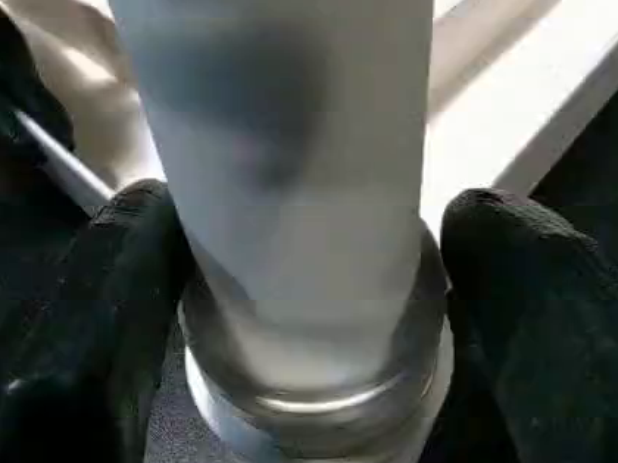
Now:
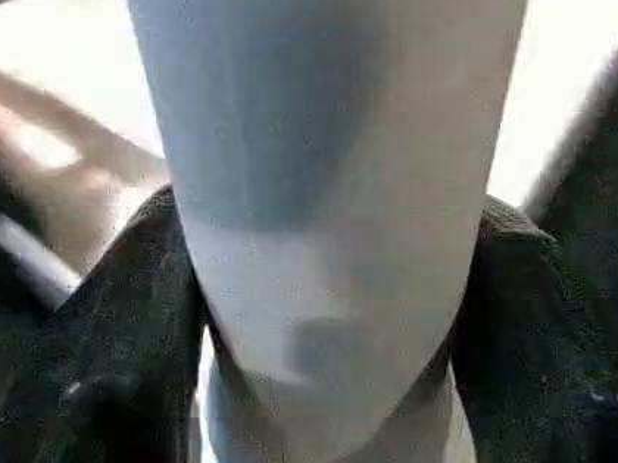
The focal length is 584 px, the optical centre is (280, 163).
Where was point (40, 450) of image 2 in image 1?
on the gripper
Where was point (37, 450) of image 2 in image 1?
on the gripper
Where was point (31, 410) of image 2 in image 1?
on the gripper
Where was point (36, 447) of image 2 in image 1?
on the gripper
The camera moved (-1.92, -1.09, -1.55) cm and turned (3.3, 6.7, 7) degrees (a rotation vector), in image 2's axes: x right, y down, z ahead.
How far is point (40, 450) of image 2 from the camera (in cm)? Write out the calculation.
In image 1: it moves with the camera, so can't triangulate
Depth ≈ 5.5 cm
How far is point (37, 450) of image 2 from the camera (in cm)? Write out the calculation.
In image 1: it moves with the camera, so can't triangulate
Depth ≈ 5.5 cm
